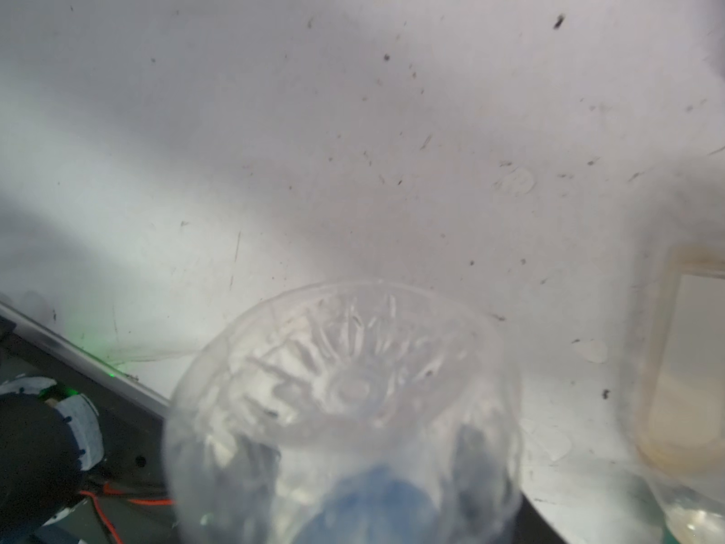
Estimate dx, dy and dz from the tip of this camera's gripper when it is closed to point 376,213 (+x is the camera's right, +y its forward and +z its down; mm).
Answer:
(5, 51, -76)

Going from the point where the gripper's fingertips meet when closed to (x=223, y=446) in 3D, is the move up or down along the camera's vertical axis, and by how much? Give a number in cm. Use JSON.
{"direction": "down", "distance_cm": 2.2}

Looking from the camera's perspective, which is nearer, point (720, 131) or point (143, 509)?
point (720, 131)

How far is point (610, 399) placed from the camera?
0.146 m

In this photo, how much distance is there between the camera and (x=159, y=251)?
157 mm

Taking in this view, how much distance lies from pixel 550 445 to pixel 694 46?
18.2cm

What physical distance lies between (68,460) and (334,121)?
194mm

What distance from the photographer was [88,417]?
15.8cm

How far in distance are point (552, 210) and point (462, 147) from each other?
5.0 cm

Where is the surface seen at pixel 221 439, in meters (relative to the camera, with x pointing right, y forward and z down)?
(-0.061, 0.134, 0.067)

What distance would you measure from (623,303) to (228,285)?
0.627 ft

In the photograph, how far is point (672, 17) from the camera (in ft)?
0.428

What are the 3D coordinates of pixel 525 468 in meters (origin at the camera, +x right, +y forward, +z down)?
(0.081, 0.152, 0.091)

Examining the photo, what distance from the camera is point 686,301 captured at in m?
0.140

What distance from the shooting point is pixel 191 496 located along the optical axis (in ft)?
0.553

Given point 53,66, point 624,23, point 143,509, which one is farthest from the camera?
point 143,509

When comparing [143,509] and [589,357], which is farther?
[143,509]

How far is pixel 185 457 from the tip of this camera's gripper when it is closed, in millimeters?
128

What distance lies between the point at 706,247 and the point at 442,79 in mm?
141

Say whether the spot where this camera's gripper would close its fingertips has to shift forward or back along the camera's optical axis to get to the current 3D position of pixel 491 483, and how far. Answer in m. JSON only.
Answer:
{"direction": "back", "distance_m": 0.026}

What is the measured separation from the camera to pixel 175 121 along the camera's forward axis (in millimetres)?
151

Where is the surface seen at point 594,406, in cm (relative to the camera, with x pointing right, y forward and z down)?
(11.2, 14.7, 6.1)

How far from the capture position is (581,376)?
14.6 centimetres

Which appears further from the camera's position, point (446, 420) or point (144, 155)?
point (144, 155)

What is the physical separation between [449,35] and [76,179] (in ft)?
0.642

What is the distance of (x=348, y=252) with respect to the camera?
0.150 m

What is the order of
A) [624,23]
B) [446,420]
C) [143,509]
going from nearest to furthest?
[446,420], [624,23], [143,509]
